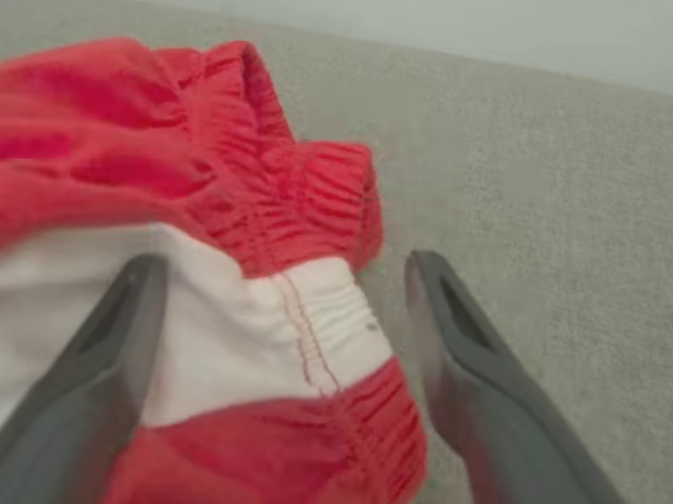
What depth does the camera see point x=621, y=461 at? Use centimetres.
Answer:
It's roughly 15.8 centimetres from the lens.
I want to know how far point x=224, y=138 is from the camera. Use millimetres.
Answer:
Roughly 148 millimetres from the viewpoint.
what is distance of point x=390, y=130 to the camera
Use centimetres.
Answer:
It's about 25.6 centimetres away.
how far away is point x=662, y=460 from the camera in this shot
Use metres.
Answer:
About 0.159 metres.
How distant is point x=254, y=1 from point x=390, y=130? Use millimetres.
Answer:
Somewhere around 291 millimetres.
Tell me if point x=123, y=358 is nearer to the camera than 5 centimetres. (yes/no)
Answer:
no
